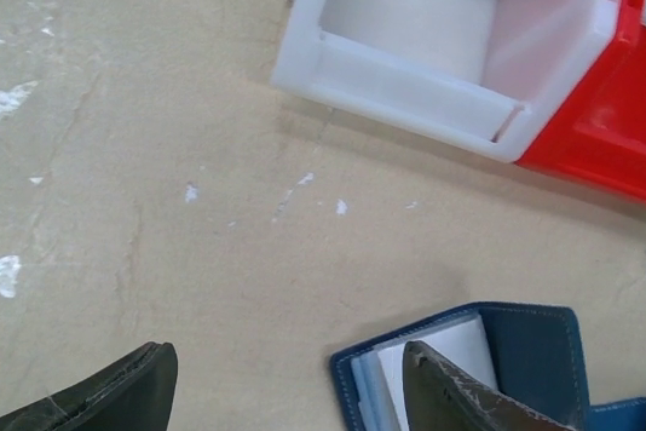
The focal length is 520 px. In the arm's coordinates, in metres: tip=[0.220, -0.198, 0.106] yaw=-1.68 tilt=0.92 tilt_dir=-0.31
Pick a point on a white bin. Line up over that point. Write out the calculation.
White bin: pixel (446, 52)
Spot straight below the gripper: (242, 334)
Error right in the picture ≈ 0.101 m
Error up in the picture ≈ 0.142 m
Picture right, in the arm's axes = (cos(yaw), sin(yaw)) = (cos(-1.68), sin(-1.68)) = (-0.109, -0.994)
Picture up, in the arm's axes = (-sin(yaw), cos(yaw)) = (0.994, -0.109)
Move = error right × picture right + error up × picture up = 0.101 × (-0.109, -0.994) + 0.142 × (0.994, -0.109) = (0.130, -0.116) m
Target = tip + move = (0.220, -0.198) + (0.130, -0.116) = (0.350, -0.314) m
Distance to move = √(0.130² + (-0.116)²) = 0.174 m
Lined up before the move (within 0.02 m)? 0.174 ≥ 0.02, so no
